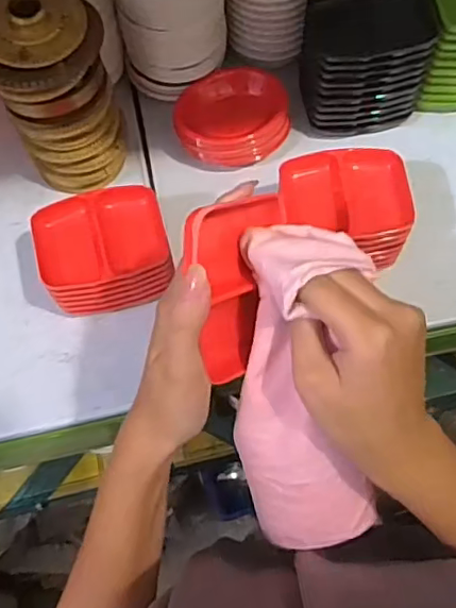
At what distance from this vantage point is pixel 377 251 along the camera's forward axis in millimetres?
473

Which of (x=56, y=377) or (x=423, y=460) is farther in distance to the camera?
(x=56, y=377)

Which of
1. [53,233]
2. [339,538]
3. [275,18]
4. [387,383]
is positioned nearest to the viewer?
[387,383]

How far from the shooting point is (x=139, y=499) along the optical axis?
1.132 ft

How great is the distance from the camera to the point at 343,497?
1.201 feet

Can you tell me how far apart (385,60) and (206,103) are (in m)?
0.152

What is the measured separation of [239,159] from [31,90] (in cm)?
19.5

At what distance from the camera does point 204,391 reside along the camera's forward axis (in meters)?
0.324

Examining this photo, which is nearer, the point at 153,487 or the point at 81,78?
the point at 153,487

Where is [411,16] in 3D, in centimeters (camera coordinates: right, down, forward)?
(14.9, -23.2, 49.2)

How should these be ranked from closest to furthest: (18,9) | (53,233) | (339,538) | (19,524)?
1. (339,538)
2. (18,9)
3. (53,233)
4. (19,524)

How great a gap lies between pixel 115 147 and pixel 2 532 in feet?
1.519

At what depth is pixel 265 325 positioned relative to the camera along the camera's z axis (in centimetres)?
34.0

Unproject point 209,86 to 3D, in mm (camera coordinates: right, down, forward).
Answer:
(-15, -186, 528)

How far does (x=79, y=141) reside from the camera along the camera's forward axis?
50.2cm

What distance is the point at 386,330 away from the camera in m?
0.286

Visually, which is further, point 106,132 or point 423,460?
point 106,132

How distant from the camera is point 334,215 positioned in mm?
469

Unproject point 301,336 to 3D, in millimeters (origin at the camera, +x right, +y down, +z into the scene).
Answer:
(38, 17, 314)

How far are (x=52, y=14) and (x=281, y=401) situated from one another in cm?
31.1

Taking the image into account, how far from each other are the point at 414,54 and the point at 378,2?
0.051 metres

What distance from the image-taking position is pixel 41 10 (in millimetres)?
433
